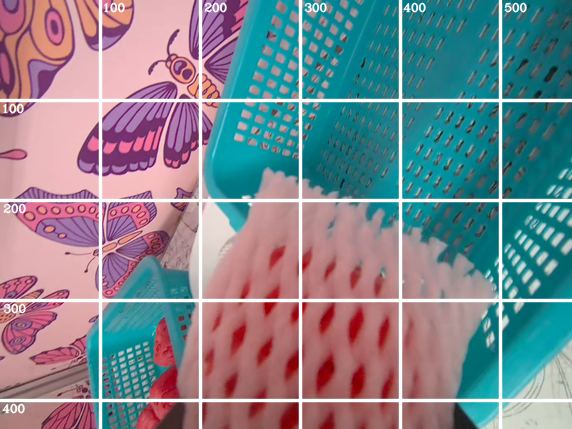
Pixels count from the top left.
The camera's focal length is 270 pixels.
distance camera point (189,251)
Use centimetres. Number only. 50.1
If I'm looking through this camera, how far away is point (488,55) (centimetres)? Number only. 18.9
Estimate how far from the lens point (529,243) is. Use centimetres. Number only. 14.2
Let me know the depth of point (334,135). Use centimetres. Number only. 28.3
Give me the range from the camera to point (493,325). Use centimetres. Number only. 12.6
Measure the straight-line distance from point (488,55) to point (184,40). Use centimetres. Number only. 32.4
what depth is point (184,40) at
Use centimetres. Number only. 34.3
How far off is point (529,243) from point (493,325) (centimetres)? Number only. 5.3
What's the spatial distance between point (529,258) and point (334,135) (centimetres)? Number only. 19.7
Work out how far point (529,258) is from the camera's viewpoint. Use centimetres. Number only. 13.0
